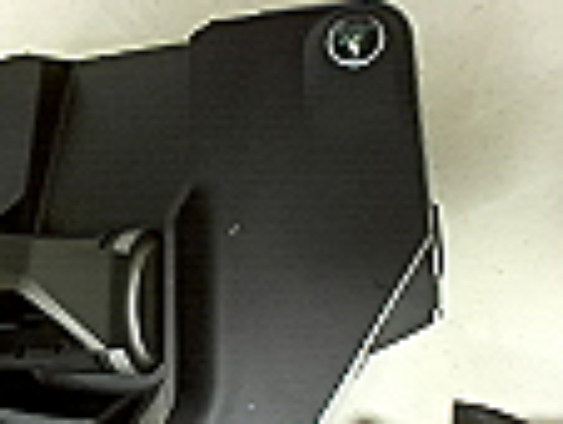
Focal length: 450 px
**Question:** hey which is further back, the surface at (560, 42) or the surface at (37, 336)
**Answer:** the surface at (560, 42)

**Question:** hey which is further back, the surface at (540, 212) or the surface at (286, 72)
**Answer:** the surface at (540, 212)

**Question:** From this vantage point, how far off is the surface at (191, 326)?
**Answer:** 0.396 m

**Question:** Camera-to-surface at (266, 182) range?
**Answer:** 0.427 m

